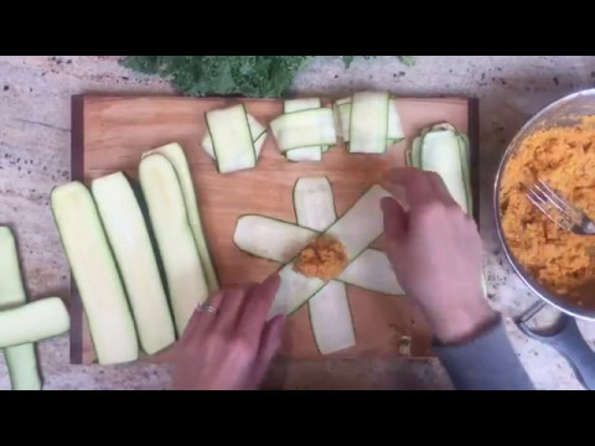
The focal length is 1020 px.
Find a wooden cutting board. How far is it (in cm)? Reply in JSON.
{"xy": [257, 196], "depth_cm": 102.5}
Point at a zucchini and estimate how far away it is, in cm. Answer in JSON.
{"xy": [94, 274], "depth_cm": 101.5}
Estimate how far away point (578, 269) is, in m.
1.007
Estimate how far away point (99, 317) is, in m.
1.016
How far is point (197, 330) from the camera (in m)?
0.987
